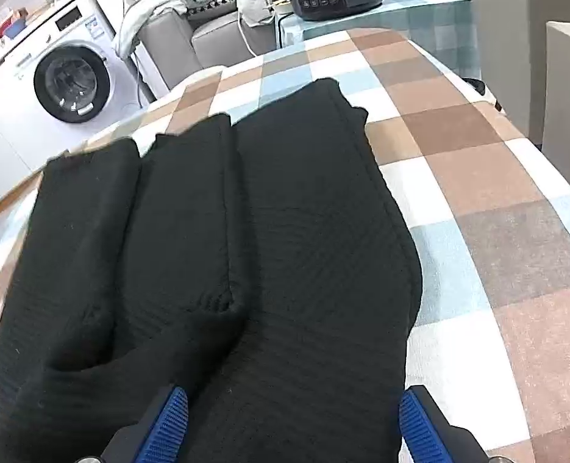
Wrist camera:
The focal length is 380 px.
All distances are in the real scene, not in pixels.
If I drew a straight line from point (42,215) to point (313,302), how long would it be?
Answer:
Approximately 299 millimetres.
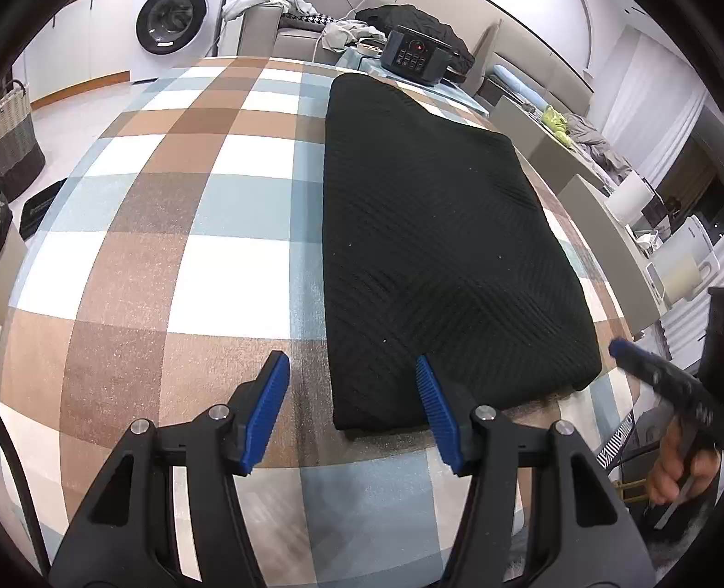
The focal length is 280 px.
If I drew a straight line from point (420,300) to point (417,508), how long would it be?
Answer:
Approximately 116 millimetres.
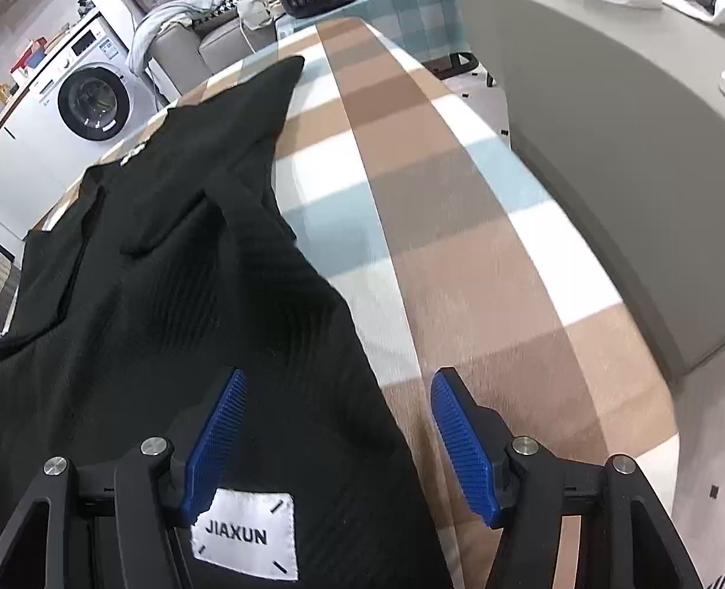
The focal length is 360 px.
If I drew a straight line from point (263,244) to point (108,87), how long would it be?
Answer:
Approximately 2166 millimetres.
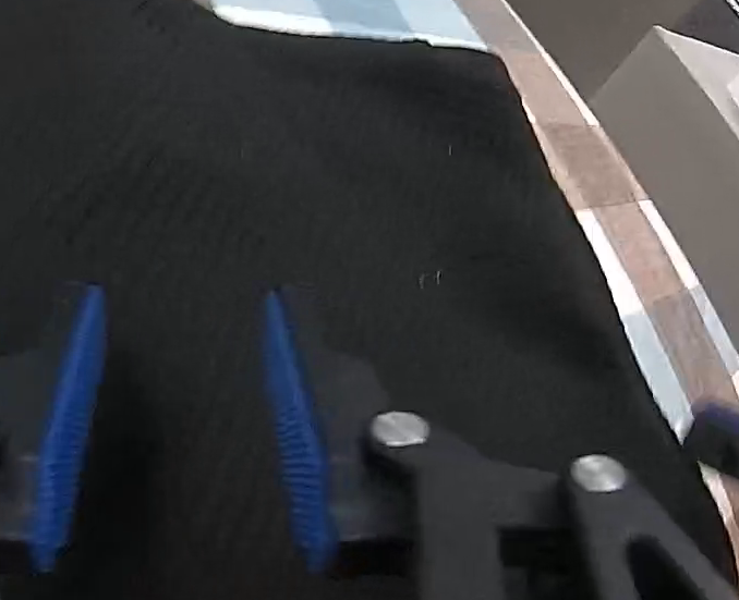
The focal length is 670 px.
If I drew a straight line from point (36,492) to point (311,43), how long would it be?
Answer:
Approximately 234 millimetres.
